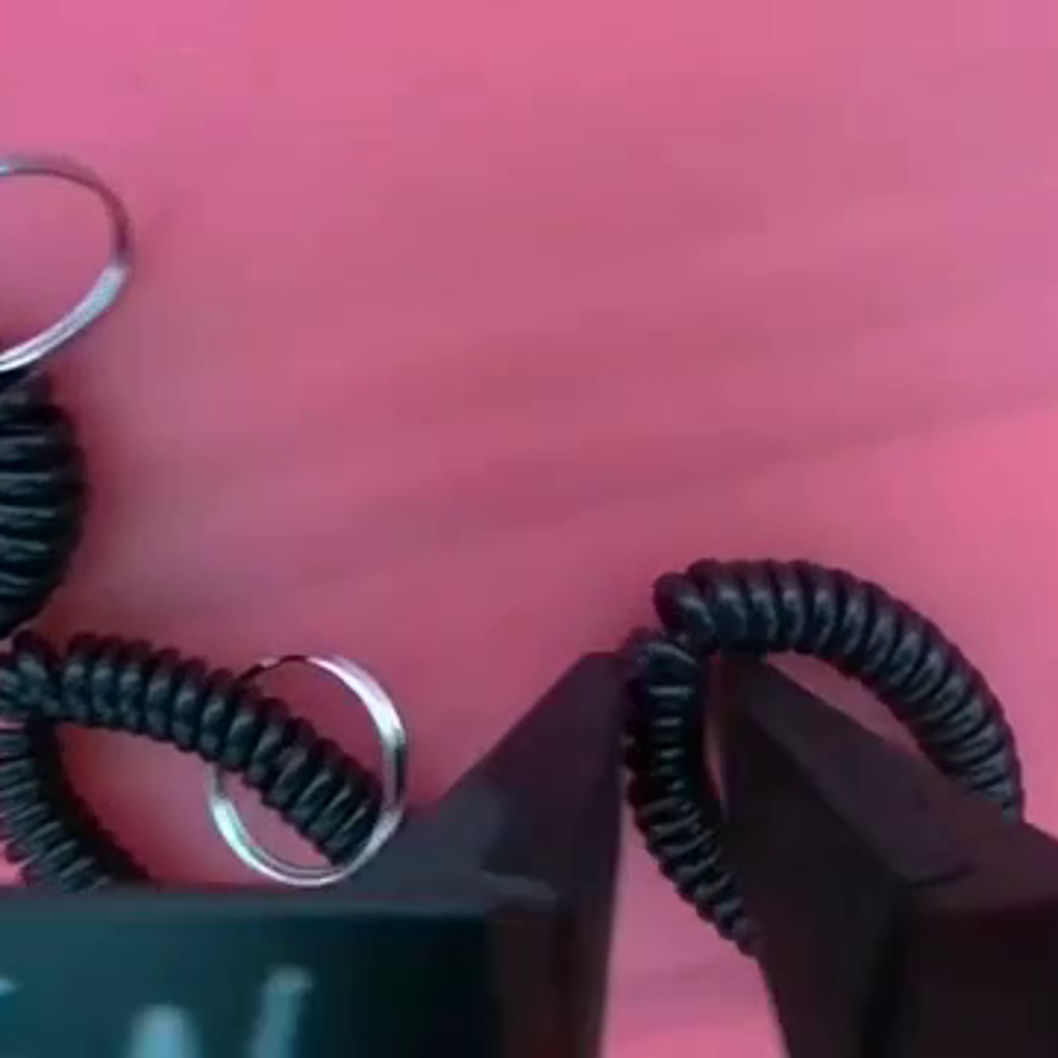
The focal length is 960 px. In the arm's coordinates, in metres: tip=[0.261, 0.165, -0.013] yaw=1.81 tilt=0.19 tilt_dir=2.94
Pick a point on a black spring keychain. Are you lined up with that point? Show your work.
Black spring keychain: pixel (844, 662)
Spot straight below the gripper: (674, 703)
Gap right in the image ≈ 0.018 m
Gap up in the image ≈ 0.006 m
Image right, in the arm's axes = (cos(yaw), sin(yaw)) = (cos(1.81), sin(1.81)) = (-0.237, 0.972)
Image up, in the arm's axes = (-sin(yaw), cos(yaw)) = (-0.972, -0.237)
Move = gap right · image right + gap up · image up = 0.018 · (-0.237, 0.972) + 0.006 · (-0.972, -0.237) = (-0.010, 0.016) m
Target = tip + move = (0.261, 0.165) + (-0.010, 0.016) = (0.251, 0.181) m
Distance to move = √((-0.010)² + 0.016²) = 0.019 m
Lined up (within 0.02 m)? 0.019 < 0.02, so yes
